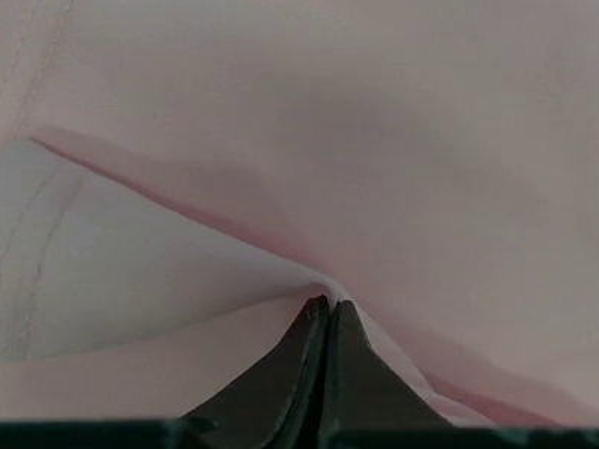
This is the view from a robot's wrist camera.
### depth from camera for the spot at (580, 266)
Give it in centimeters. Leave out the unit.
18.8

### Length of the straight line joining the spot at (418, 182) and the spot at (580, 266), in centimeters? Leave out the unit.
6.5

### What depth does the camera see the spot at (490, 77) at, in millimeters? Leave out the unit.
173

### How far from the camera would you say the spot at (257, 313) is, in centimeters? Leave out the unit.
17.6

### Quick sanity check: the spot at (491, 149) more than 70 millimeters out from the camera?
yes

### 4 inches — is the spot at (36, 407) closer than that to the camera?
no

